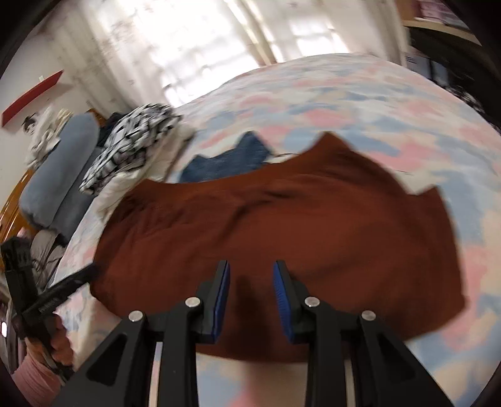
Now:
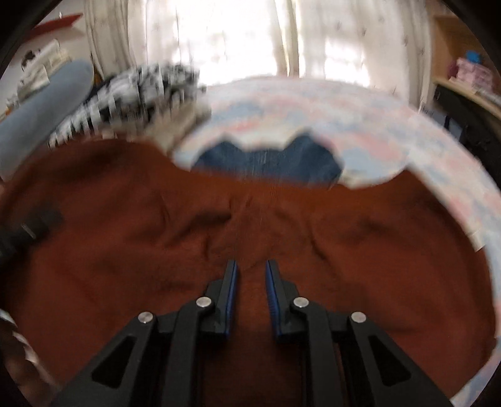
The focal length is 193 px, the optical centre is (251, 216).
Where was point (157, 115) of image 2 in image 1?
[149, 151]
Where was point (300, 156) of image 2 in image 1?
[243, 152]
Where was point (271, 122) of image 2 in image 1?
[238, 125]
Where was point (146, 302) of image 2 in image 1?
[146, 259]
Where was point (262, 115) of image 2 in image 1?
[233, 120]
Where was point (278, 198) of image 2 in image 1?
[214, 189]
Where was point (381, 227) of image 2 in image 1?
[278, 190]
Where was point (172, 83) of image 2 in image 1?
[154, 123]
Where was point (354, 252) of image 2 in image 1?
[252, 212]
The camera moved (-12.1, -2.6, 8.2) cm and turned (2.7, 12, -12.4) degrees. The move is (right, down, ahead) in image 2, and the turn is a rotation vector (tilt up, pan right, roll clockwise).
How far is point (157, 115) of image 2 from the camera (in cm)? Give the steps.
Match in image 1: (149, 151)
Lens distortion: too large to triangulate
Depth ≈ 25.5 cm
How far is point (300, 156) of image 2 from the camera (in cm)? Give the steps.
Match in image 1: (243, 152)
Lens distortion: small
With the camera's turn undone = (243, 152) rotated by (-2.7, -12, 12.4) degrees = (216, 156)
Shift in x = 216 - 300 = -84 px
Pixels from centre = 216 - 251 = -35 px
Depth = (focal length · move right - pixels from centre · move ahead) / shift = (193 · (-12.1) - (-35) · 8.2) / (-84) = (-2335.3 - (-287)) / (-84) = -2048.3 / (-84) = 24.4 cm
